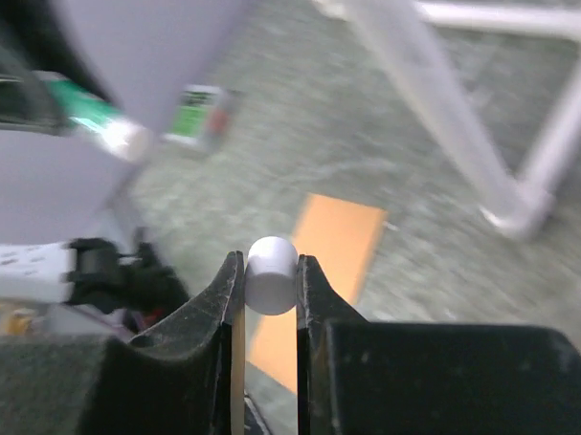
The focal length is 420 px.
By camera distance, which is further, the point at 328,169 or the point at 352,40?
the point at 352,40

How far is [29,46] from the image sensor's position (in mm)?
210

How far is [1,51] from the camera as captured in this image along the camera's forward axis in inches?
7.74

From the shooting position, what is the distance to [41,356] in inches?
1.30

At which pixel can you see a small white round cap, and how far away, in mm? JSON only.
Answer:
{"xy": [271, 273], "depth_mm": 135}

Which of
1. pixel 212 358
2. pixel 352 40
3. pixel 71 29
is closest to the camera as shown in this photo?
pixel 212 358

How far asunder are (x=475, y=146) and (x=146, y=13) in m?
0.654

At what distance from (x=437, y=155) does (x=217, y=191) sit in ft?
1.121

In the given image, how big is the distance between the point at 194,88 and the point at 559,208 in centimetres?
57.0

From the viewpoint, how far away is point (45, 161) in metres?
0.735

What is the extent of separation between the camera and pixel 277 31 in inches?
27.20

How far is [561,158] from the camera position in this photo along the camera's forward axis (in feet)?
1.133

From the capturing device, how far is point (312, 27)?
637 millimetres

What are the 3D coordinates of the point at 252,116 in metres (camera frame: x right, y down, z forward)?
(-0.060, -0.161, 0.656)

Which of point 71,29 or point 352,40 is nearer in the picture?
point 352,40

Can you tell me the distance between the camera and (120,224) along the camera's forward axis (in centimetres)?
79.1

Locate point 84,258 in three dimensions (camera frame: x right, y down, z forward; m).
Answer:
(-0.265, 0.053, 0.537)

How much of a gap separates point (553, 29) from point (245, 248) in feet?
1.393
